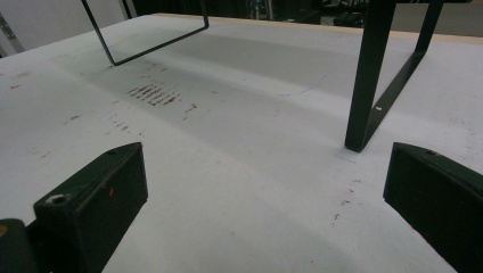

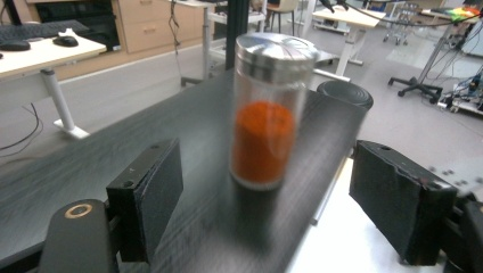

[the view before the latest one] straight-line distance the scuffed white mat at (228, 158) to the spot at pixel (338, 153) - 78 millimetres
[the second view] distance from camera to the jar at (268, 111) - 150 millimetres
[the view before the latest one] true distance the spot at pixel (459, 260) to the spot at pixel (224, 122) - 177 millimetres
